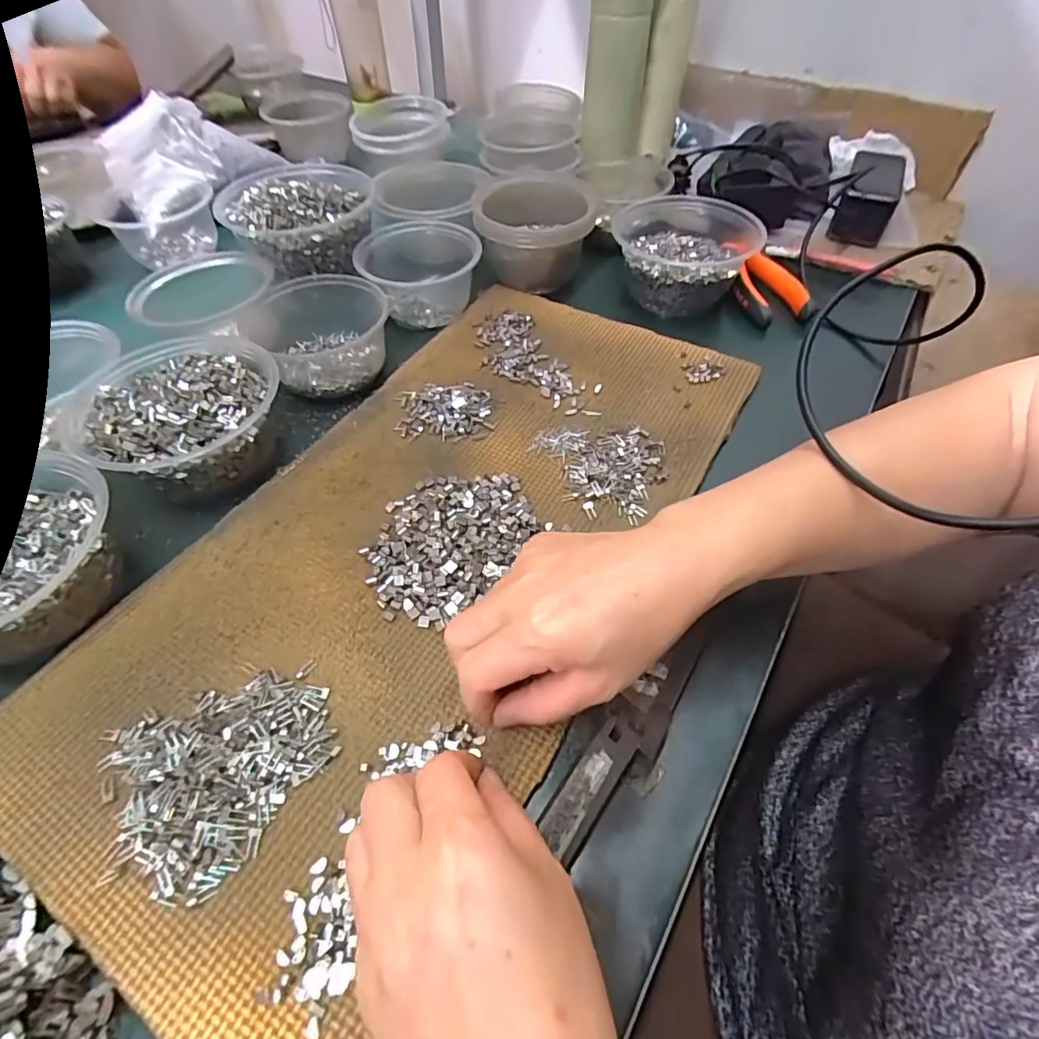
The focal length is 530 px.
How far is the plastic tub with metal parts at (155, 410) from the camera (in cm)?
38.3
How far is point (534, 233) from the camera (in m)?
0.500
